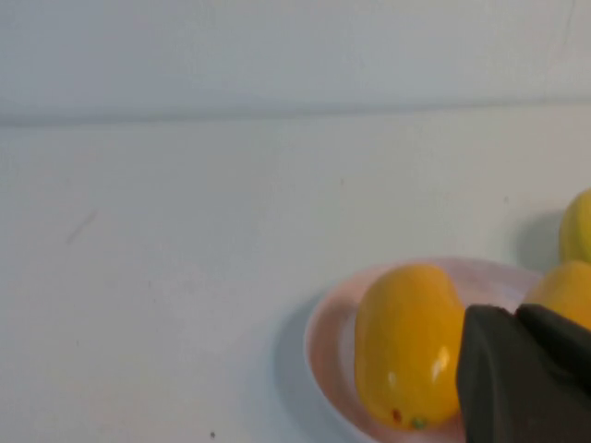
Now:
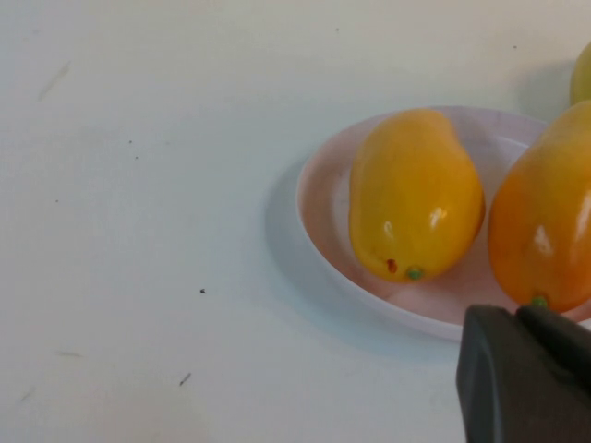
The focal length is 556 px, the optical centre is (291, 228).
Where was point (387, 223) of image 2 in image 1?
[391, 374]
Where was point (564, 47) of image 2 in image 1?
[552, 200]
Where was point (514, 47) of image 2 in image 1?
[505, 200]
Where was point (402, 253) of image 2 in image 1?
[406, 403]
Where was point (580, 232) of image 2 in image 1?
hidden
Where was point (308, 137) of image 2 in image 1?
[316, 281]
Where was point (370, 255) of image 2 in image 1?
[376, 404]
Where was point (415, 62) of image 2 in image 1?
[414, 212]
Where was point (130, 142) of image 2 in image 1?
[150, 283]
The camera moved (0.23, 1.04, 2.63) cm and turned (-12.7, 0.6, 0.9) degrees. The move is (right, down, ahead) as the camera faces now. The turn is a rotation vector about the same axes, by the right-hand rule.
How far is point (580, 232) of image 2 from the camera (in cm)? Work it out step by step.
Match in image 1: hidden, so can't triangulate
Depth by eye ≈ 22.1 cm
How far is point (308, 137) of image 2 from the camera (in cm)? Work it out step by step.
Match in image 1: (316, 281)
Lens distortion: small
Corrected for the turn = (316, 281) rotated by (12.7, -0.6, -0.9) degrees = (310, 157)
Shift in y = 157 - 137 = 20 px
Pixels from centre = 157 - 228 = -71 px
Depth = (focal length * move down - pixels from centre * move ahead) / shift = (556 * 1.04 - (-71) * 2.63) / 20 = (578.24 - (-186.73)) / 20 = 764.97 / 20 = 38.2 cm
